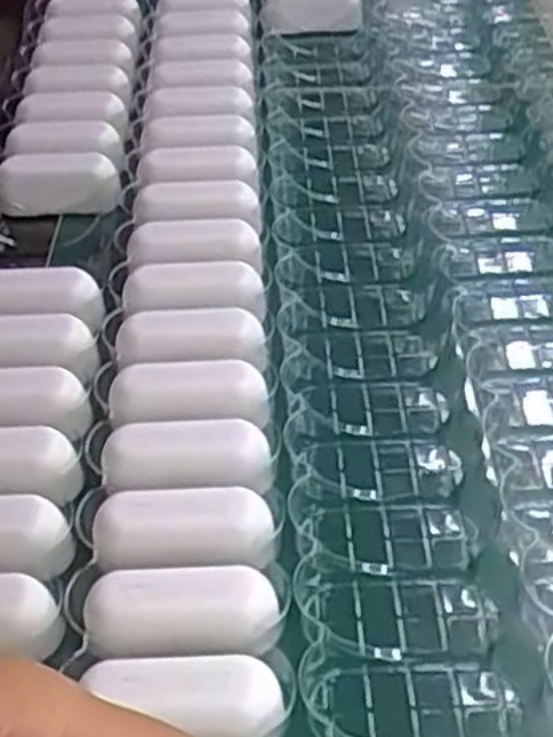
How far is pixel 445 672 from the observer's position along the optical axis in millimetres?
310

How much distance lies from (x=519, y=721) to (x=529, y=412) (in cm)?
12.6

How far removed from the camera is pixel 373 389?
39.2cm

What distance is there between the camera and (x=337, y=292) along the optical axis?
428mm

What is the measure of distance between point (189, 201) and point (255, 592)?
213 millimetres

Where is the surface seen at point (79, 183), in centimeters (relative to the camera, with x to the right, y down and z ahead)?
(-10.4, -9.8, 47.1)

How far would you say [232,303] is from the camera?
0.395m

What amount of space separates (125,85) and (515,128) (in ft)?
0.749

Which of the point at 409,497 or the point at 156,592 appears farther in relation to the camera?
the point at 409,497

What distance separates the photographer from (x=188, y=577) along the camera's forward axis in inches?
11.95

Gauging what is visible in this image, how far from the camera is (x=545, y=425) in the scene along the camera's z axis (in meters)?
0.374

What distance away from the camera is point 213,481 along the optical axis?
1.095ft

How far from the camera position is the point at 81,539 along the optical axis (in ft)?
1.055

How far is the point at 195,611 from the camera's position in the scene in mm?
299

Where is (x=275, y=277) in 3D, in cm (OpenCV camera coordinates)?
(-0.1, -4.1, 41.1)

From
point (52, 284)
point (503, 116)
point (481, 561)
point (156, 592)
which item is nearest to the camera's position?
point (156, 592)

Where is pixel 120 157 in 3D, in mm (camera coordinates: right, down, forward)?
(-84, -113, 478)

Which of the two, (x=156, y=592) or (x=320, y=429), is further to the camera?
(x=320, y=429)

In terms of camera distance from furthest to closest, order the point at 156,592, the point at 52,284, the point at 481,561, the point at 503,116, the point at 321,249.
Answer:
the point at 503,116
the point at 321,249
the point at 52,284
the point at 481,561
the point at 156,592

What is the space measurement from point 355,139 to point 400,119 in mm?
32

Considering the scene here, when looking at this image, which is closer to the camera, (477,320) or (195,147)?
(477,320)

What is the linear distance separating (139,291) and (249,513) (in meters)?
0.127

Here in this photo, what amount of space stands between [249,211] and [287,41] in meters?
0.200
